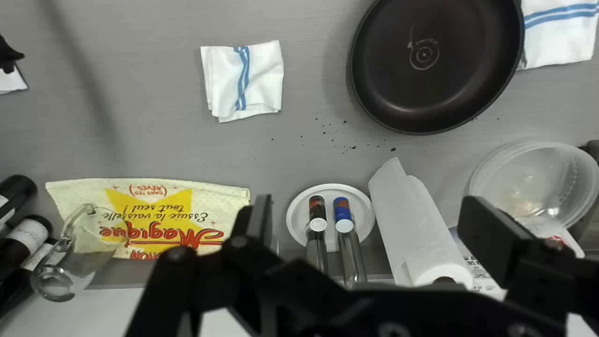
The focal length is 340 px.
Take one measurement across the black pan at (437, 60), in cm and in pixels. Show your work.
Physical span ≈ 30.1 cm
Opposite edges: (348, 67), (516, 67)
Span in pixels = 516 - 348 = 168 px
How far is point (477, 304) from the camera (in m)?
0.092
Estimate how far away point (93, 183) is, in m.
0.856
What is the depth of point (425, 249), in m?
0.525
